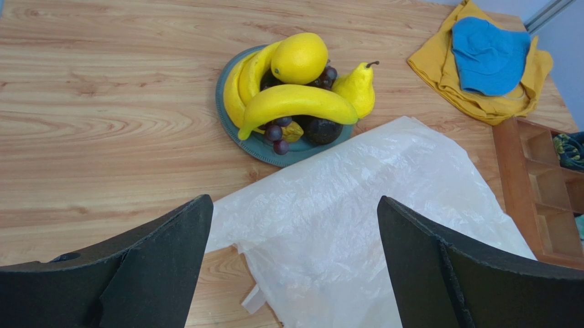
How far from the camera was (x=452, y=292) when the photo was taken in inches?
3.07

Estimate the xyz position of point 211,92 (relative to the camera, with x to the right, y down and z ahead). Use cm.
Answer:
(-13.0, -11.5, 45.4)

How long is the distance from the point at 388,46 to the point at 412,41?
0.068m

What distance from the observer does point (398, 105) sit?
0.554 meters

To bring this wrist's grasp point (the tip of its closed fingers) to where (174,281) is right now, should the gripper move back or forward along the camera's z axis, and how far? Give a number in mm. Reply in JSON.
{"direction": "back", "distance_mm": 46}

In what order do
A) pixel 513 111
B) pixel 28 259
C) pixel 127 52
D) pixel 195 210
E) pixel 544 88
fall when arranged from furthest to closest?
pixel 544 88 > pixel 513 111 > pixel 127 52 > pixel 28 259 > pixel 195 210

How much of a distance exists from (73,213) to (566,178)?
32.20 inches

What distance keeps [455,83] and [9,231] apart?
741 mm

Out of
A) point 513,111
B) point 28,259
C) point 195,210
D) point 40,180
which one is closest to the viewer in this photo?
point 195,210

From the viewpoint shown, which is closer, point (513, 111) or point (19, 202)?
point (19, 202)

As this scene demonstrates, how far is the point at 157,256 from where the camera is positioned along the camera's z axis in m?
0.090

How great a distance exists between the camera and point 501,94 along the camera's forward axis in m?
0.629

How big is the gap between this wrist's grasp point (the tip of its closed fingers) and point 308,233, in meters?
0.255

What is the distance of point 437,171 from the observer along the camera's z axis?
18.11 inches

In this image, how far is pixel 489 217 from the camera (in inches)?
17.64

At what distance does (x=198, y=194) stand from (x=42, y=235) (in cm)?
17.3

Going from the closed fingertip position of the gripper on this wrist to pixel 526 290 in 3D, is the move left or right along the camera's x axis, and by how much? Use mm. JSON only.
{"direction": "right", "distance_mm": 43}

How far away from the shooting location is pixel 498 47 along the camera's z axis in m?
0.667

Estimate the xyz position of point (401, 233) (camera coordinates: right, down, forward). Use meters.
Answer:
(0.041, 0.026, 0.115)

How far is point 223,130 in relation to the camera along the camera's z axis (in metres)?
0.436

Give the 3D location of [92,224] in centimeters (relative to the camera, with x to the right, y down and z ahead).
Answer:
(-24.0, 6.8, 34.5)

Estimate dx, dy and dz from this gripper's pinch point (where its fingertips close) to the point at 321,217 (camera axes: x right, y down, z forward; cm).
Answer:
(3.6, 5.0, 25.2)

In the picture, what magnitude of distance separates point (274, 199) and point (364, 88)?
203 millimetres

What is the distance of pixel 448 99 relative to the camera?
595 mm

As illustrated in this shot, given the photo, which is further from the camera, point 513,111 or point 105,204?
point 513,111

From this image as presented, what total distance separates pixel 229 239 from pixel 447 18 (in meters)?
0.703
